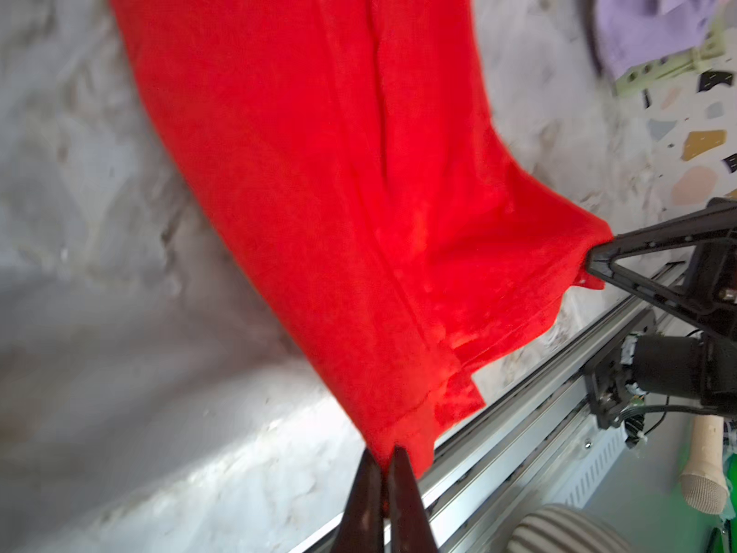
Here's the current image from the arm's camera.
### What's the straight distance from point (703,163) over to point (237,340), in mm? Tell me briefly.
roughly 715 mm

### What's the straight distance from point (605,120) over to point (715,277), in mm? Tell me briefly.
roughly 318 mm

### What's the straight distance from point (182,426) over to point (714,401), in mm? Tell me briefly.
roughly 436 mm

### For this photo, is point (182,426) or point (714,401) closer to the camera? Tell me briefly.
Point (182,426) is in front.

